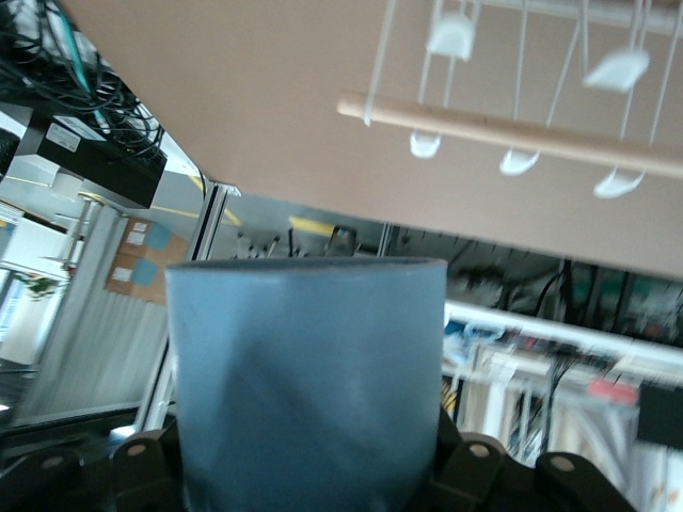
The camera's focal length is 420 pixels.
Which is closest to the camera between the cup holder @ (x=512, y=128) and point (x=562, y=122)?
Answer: The cup holder @ (x=512, y=128)
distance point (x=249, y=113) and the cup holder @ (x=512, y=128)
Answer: ~0.480 m
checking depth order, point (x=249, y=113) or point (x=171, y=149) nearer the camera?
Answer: Point (x=249, y=113)
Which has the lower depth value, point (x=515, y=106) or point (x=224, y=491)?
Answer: Point (x=224, y=491)
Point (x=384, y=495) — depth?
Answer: ~0.094 m
